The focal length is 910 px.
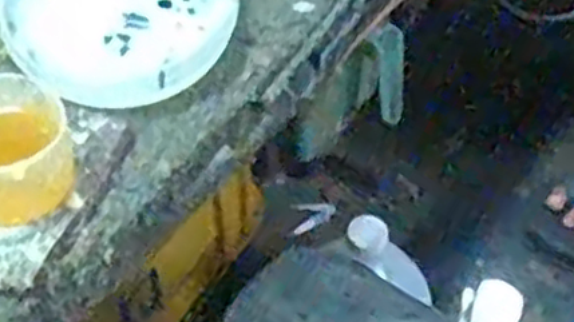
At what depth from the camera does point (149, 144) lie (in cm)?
54.1

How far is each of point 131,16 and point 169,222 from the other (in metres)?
0.145

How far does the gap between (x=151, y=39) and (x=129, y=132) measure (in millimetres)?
79

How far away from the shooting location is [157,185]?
1.772 feet

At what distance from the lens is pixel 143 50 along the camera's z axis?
1.894 feet

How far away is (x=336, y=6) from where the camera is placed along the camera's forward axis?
0.639 meters

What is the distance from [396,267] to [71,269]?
1.446 feet

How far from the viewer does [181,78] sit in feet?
1.824

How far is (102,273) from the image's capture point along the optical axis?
513 millimetres

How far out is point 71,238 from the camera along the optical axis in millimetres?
503

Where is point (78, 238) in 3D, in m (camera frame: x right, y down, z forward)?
(-0.115, 0.043, 0.507)

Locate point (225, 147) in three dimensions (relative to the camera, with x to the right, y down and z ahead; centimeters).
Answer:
(-3.8, -0.9, 56.9)

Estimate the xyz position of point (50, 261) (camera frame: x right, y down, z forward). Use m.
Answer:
(-0.127, 0.053, 0.493)

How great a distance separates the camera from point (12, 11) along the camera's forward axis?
1.866 ft

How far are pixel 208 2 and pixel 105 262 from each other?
0.192 metres

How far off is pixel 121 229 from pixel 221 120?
95 millimetres

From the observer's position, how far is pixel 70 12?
586 mm
